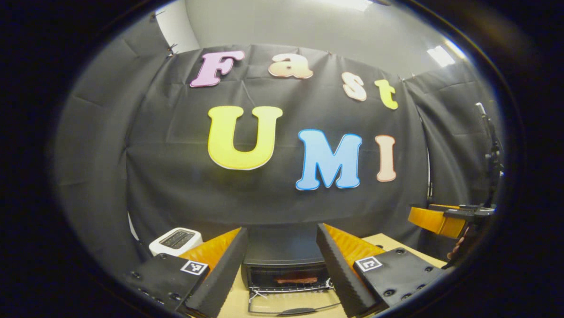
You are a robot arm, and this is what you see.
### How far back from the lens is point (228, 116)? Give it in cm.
~63.4 cm

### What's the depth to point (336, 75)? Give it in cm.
~73.5 cm

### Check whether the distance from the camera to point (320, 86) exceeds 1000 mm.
nope

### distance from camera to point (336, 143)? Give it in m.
~0.726 m

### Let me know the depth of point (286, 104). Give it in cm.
~68.6 cm

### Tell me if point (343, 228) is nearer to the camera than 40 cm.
nope

